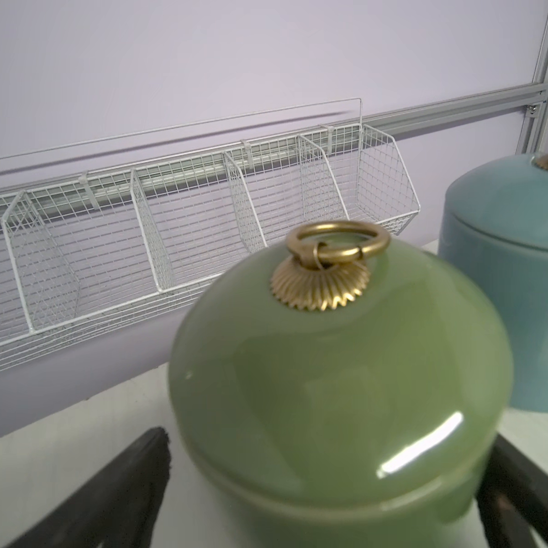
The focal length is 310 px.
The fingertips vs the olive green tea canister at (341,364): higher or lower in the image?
lower
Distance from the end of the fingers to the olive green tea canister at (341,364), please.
around 5.5 cm
